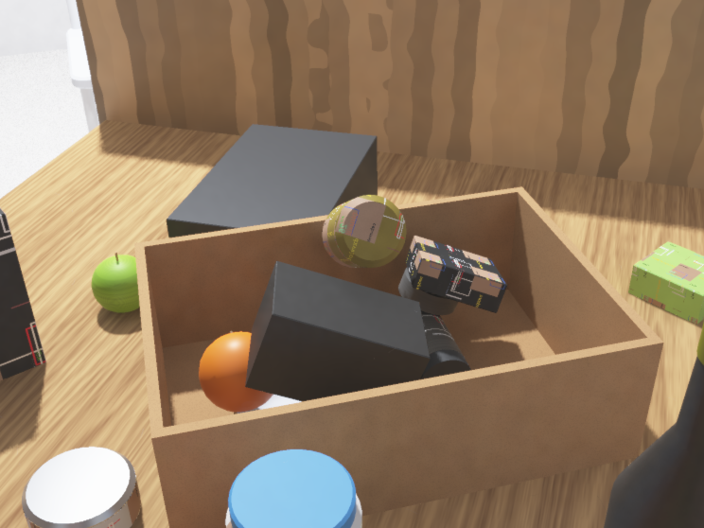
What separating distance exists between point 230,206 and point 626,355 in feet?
1.432

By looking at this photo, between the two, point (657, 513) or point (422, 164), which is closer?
point (657, 513)

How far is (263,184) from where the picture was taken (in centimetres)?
94.0

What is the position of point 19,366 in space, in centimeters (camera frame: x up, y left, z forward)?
(-9.8, 31.6, 81.9)

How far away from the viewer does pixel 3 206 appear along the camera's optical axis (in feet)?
3.618

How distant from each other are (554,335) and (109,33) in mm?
797

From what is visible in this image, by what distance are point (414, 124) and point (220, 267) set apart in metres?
0.460

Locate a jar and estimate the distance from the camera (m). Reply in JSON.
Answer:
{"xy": [364, 232], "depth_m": 0.722}

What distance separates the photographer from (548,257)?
80.8 centimetres

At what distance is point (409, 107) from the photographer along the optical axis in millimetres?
1165

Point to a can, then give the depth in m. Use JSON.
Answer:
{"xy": [81, 501], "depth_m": 0.642}

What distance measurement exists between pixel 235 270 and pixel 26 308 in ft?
0.639

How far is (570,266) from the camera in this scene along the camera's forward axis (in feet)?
2.514

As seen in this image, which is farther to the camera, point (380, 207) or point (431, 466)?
point (380, 207)

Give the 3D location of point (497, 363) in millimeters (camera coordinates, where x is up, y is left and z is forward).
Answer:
(-94, -137, 816)

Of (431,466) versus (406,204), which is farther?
(406,204)

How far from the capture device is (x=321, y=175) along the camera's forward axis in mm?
956

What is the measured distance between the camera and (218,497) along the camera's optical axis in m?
0.620

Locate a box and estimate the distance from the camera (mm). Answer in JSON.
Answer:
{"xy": [454, 274], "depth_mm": 753}

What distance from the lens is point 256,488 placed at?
531 millimetres
